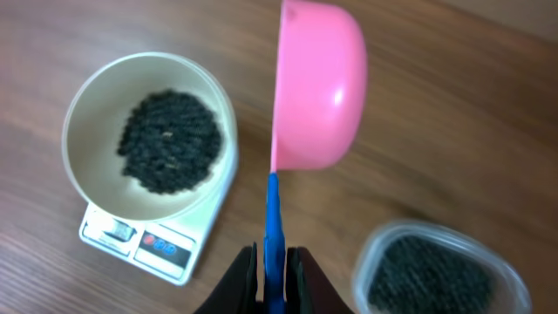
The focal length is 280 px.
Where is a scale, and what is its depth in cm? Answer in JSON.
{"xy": [159, 247], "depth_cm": 34.5}
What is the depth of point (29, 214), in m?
0.38
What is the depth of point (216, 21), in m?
0.39
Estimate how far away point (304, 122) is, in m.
0.10
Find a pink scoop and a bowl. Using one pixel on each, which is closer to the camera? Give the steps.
Pink scoop: pixel (320, 84), depth ≈ 10.1 cm
Bowl: pixel (146, 73), depth ≈ 30.4 cm
Compare the depths: 10.1 < 30.4
Answer: pink scoop
